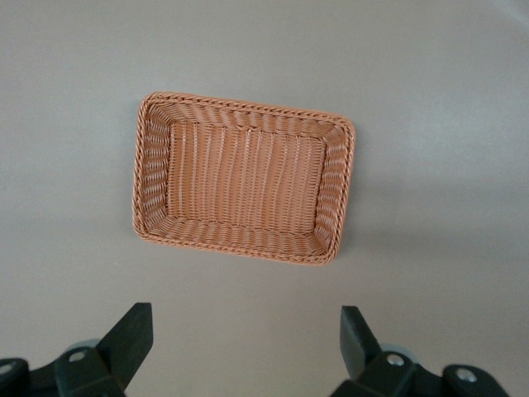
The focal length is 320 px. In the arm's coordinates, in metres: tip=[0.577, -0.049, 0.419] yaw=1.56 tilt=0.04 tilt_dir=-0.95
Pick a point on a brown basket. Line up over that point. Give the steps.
Brown basket: at (237, 177)
Spot straight below the gripper: (268, 210)
Error right in the image ≈ -0.055 m
Error up in the image ≈ 0.061 m
Image right, in the arm's axes = (cos(yaw), sin(yaw)) = (cos(1.56), sin(1.56)) = (0.011, 1.000)
Image up, in the arm's axes = (-sin(yaw), cos(yaw)) = (-1.000, 0.011)
Move = error right * image right + error up * image up = -0.055 * (0.011, 1.000) + 0.061 * (-1.000, 0.011) = (-0.062, -0.054) m
New position = tip + move = (0.577, -0.049) + (-0.062, -0.054) = (0.515, -0.103) m
Length of the move = sqrt((-0.062)^2 + (-0.054)^2) = 0.082 m
Lined up before the move (within 0.02 m)? 0.082 >= 0.02, so no
